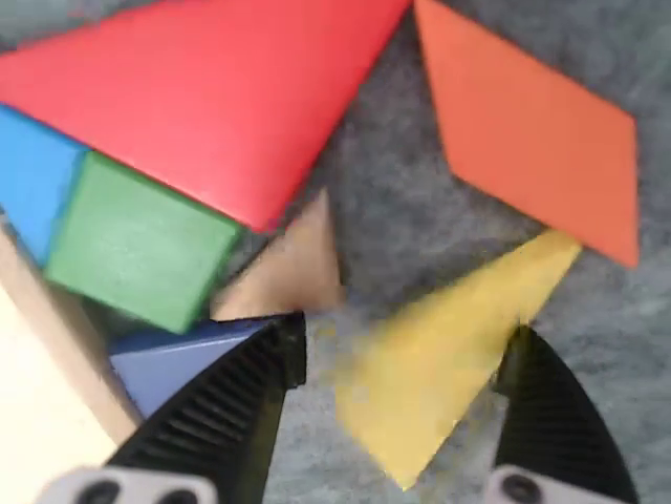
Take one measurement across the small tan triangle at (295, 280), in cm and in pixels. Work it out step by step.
Actual span ≈ 2.3 cm
Opposite edges: (264, 249), (324, 309)
Apparent span = √((324 - 264)² + (309 - 249)²) = 85 px
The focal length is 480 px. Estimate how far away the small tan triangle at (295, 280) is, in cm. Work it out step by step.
Depth = focal length × actual span / apparent span = 480 × 2.3 / 85 = 13.0 cm
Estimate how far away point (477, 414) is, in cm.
14.0
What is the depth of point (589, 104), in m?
0.094
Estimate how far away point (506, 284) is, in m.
0.112
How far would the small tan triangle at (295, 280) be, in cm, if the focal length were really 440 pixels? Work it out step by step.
Depth = focal length × actual span / apparent span = 440 × 2.3 / 85 = 11.9 cm
